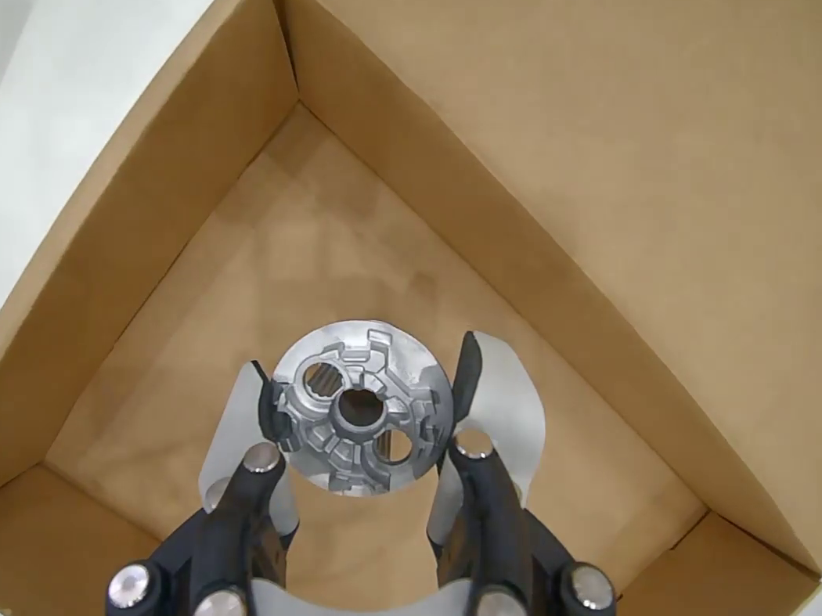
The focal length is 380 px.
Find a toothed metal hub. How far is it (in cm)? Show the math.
Pixel: (367, 398)
Edges: (355, 320), (373, 493)
Span in pixels = sqrt((373 - 355)**2 + (493 - 320)**2) = 174 px
Actual span ~ 5.2 cm
Distance from the camera = focal length * actual span / span in pixels = 380 * 5.2 / 174 = 11.4 cm
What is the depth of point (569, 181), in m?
0.092
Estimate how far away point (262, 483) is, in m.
0.081
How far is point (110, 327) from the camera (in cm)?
14.3
